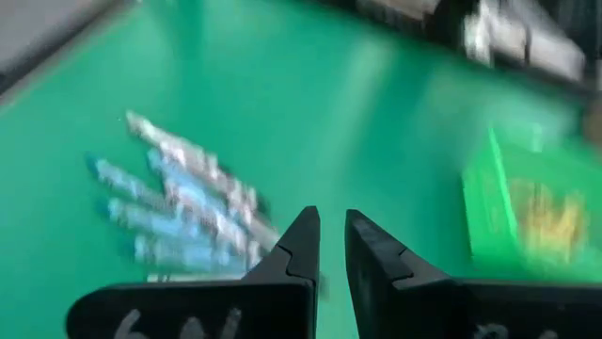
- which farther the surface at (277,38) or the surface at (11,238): The surface at (277,38).
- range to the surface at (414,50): 15.8 inches.
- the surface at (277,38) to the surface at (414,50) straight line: 7.3 inches.
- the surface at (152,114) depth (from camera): 9.5 inches.
